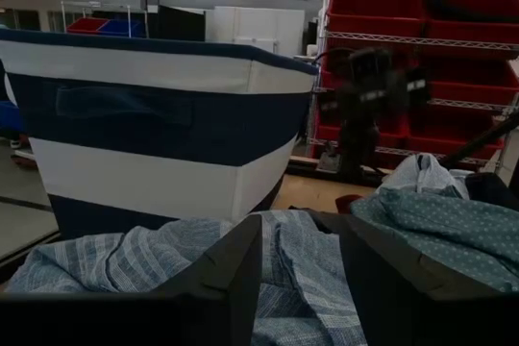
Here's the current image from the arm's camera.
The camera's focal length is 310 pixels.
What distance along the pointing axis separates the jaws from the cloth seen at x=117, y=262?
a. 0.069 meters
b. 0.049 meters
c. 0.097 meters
c
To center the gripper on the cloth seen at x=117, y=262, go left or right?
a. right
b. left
b
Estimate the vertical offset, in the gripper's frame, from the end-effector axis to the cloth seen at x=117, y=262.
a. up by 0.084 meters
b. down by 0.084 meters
b
